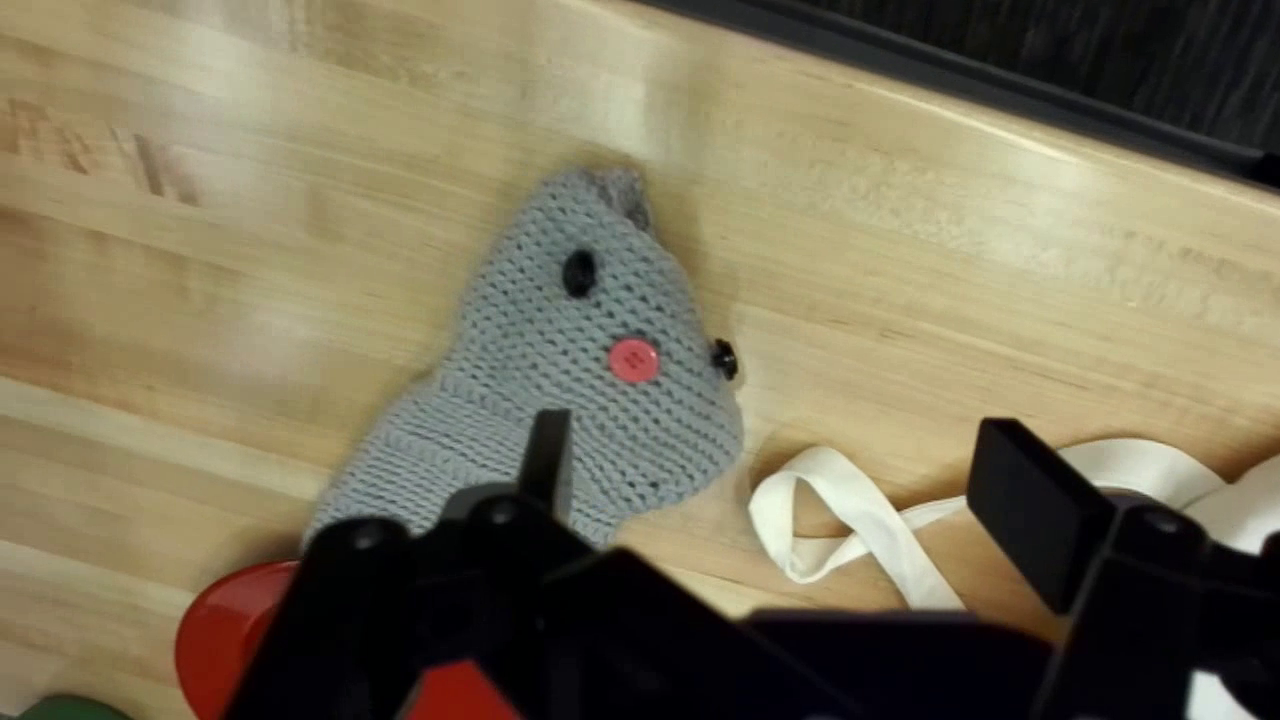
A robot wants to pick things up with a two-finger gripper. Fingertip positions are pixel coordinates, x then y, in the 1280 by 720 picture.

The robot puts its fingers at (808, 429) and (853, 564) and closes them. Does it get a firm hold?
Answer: Yes

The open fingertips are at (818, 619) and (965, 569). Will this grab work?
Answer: No

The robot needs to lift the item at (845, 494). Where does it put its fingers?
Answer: [[752, 537], [900, 478]]

